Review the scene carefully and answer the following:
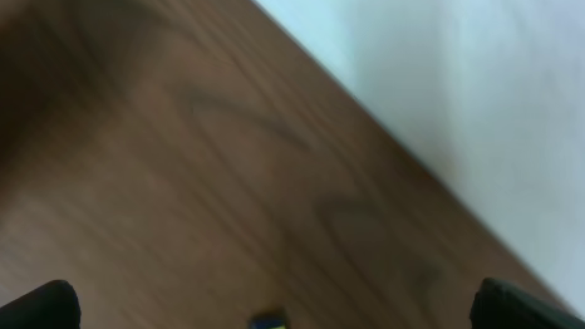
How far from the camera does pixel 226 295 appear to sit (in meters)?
0.27

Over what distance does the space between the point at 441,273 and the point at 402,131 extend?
12.1 centimetres

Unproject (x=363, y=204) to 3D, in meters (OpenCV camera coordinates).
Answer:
(0.056, 0.031, 0.326)

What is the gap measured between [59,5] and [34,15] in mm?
18

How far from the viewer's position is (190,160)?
28.4cm

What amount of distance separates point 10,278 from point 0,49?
148 mm

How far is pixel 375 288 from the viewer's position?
31.1cm

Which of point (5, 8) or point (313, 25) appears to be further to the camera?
point (313, 25)

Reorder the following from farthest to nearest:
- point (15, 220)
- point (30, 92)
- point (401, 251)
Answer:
1. point (401, 251)
2. point (30, 92)
3. point (15, 220)

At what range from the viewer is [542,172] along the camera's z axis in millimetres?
301

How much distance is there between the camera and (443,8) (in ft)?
0.84

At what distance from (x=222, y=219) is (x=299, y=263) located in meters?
0.06

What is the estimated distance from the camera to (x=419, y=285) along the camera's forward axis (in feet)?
1.07

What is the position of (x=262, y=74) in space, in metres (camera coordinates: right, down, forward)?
(-0.024, -0.072, 0.324)

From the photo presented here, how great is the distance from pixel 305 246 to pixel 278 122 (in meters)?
0.10

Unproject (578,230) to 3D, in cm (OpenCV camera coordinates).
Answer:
(21.6, 5.0, 31.9)

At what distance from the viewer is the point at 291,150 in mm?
316

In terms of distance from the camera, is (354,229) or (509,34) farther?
(354,229)

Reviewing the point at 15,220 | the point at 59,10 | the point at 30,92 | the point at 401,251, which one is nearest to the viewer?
the point at 15,220

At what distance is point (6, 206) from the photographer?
23.5 cm

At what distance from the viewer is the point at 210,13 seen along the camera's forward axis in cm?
32.1

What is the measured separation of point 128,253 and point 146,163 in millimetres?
60

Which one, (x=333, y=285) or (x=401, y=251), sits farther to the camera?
(x=401, y=251)
